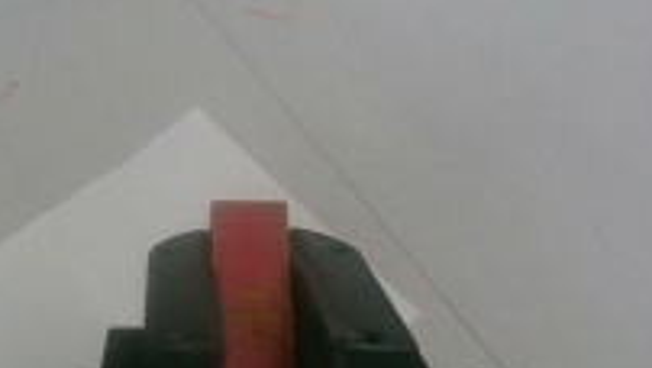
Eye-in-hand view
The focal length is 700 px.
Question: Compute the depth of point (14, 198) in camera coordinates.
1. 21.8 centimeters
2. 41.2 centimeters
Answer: 1. 21.8 centimeters

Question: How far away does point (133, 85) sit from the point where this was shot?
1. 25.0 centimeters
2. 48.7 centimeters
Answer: 1. 25.0 centimeters

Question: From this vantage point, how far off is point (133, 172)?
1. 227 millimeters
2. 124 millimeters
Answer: 1. 227 millimeters

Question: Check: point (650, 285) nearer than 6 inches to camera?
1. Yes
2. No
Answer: 2. No

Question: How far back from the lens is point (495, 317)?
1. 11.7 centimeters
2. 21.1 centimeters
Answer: 2. 21.1 centimeters

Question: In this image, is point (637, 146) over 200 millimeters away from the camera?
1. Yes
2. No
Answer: 1. Yes

